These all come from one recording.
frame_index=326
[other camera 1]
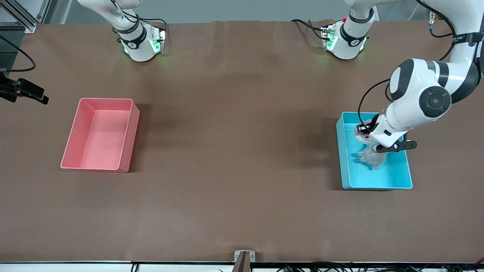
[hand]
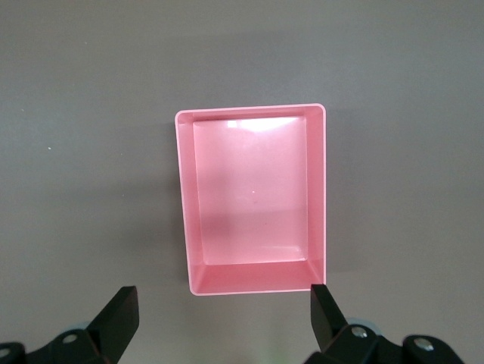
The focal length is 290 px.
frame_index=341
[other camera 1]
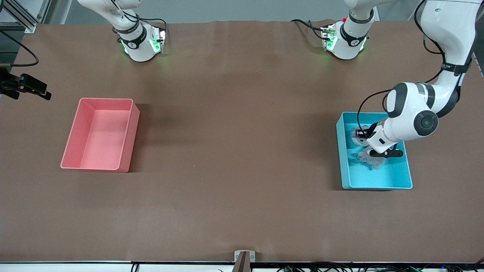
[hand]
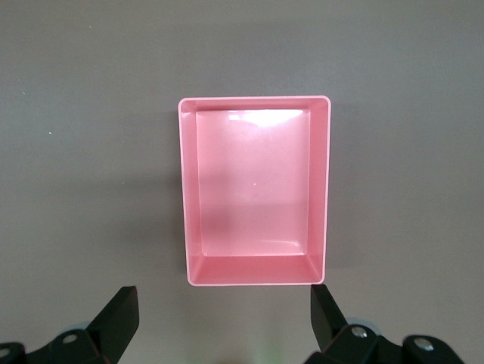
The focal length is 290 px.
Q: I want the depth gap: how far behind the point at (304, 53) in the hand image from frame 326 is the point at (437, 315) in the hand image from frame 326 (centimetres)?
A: 9.1 centimetres.
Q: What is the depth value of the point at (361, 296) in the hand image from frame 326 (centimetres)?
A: 62.3 centimetres.
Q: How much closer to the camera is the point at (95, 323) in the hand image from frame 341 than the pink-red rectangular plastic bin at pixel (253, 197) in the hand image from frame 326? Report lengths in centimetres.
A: 47.2 centimetres.
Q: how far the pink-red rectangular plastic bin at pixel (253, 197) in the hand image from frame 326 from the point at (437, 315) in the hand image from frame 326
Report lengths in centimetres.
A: 47.9 centimetres.
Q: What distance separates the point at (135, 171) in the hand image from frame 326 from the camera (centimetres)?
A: 57.9 centimetres.
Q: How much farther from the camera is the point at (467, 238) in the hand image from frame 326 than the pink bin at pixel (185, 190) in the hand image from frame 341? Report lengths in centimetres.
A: 10.4 centimetres.
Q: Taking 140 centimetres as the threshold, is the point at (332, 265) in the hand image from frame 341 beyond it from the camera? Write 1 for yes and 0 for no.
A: 0
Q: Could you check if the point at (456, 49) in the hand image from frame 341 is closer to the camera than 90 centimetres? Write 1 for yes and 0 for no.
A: 1
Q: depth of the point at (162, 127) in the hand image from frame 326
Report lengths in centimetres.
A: 56.4 centimetres.
